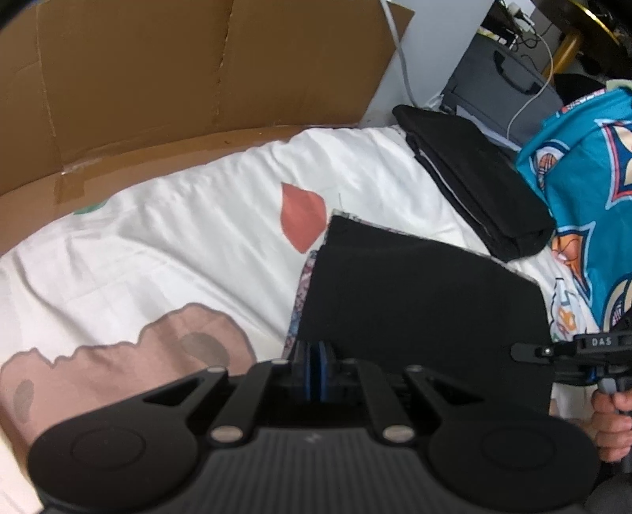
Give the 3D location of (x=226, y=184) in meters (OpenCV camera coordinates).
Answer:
(-0.086, -0.093, 0.269)

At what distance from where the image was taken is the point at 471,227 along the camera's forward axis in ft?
1.151

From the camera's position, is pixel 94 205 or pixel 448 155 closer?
pixel 94 205

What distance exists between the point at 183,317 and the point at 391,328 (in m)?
0.144

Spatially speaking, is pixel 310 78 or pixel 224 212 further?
pixel 310 78

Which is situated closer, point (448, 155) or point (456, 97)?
point (448, 155)

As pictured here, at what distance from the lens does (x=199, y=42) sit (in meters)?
0.216

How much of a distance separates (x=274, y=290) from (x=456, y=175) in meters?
0.312

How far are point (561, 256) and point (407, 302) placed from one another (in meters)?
0.502

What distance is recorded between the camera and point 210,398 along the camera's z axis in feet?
0.250

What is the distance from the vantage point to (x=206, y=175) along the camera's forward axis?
0.267m

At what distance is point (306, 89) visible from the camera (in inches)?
13.24

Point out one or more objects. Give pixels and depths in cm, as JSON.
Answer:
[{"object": "bed sheet", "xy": [178, 245], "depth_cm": 22.1}]

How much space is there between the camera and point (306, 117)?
383mm

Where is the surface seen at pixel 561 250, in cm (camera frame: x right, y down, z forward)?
(49.5, -5.8, 42.9)

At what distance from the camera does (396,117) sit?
0.426 metres

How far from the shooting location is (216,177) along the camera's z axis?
0.882 feet

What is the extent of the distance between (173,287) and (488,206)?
0.390 m
